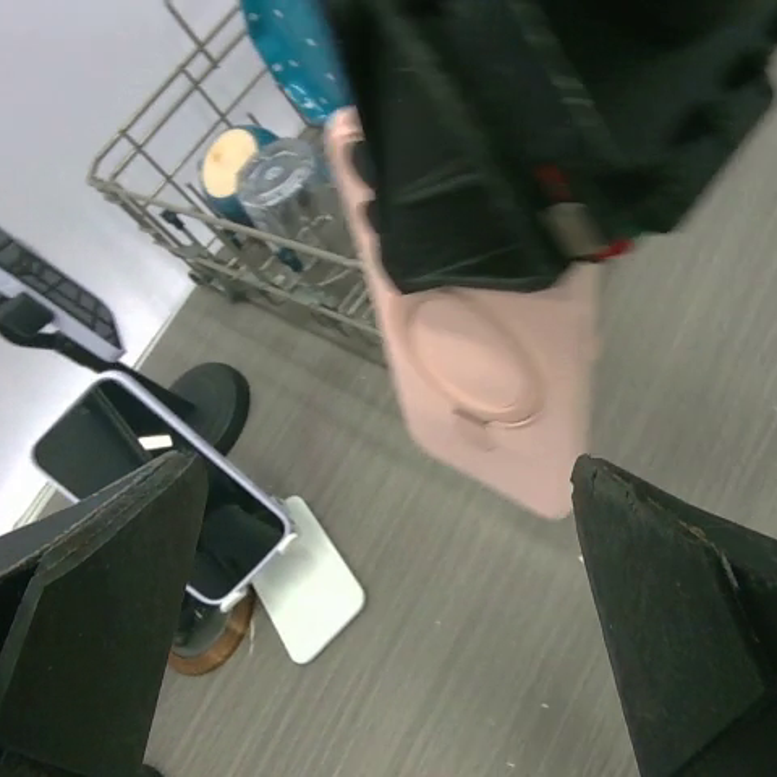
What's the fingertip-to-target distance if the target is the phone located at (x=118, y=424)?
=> 268 millimeters
